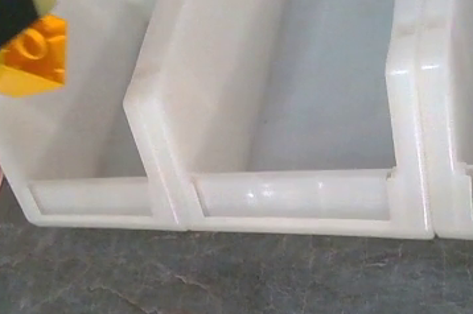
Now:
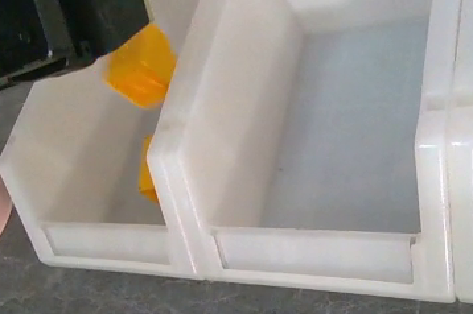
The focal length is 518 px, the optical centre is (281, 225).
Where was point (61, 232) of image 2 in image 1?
[47, 191]
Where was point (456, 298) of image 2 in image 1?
[434, 234]
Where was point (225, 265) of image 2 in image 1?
[206, 213]
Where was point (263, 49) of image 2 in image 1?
out of view
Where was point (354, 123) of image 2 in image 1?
[338, 72]
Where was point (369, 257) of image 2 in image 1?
[346, 196]
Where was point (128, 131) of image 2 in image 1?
[115, 92]
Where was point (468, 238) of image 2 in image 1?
[443, 167]
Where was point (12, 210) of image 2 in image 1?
[3, 176]
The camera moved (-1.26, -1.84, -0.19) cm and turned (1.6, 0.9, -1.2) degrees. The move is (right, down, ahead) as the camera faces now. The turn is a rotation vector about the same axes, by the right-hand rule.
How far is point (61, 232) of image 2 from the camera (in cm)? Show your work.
Same point in image 1: (47, 191)
Lens distortion: small
Without the rotation = (47, 191) rotated by (-1.6, -0.9, 1.2) degrees = (38, 200)
Parallax in y = 200 - 232 = -32 px
Pixels from centre = 200 - 225 = -25 px
Depth = (focal length * move down - pixels from centre * move ahead) / parallax = (518 * (-1.84) - (-25) * (-0.19)) / (-32) = (-953.12 - 4.75) / (-32) = -957.87 / (-32) = 29.9 cm
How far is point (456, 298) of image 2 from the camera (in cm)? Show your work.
Same point in image 1: (434, 234)
Lens distortion: small
Without the rotation = (434, 234) rotated by (-1.6, -0.9, 1.2) degrees = (425, 252)
Parallax in y = 252 - 298 = -46 px
Pixels from centre = 252 - 225 = 27 px
Depth = (focal length * move down - pixels from centre * move ahead) / parallax = (518 * (-1.84) - 27 * (-0.19)) / (-46) = (-953.12 - (-5.13)) / (-46) = -947.99 / (-46) = 20.6 cm
